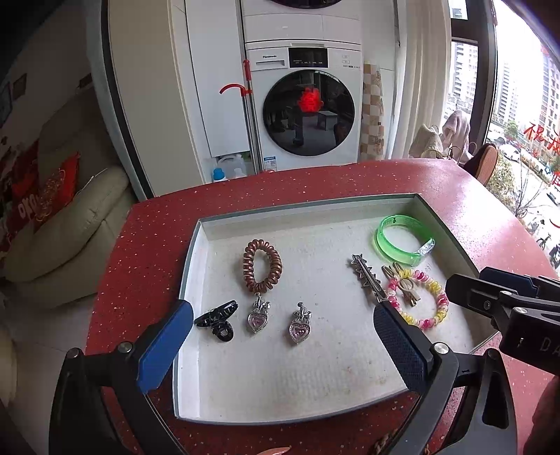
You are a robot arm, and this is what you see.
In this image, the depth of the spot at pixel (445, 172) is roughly 0.363 m.
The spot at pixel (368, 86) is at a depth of 0.932 m.
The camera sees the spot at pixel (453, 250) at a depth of 0.191 m.
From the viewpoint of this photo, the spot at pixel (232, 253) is 0.244 m away.
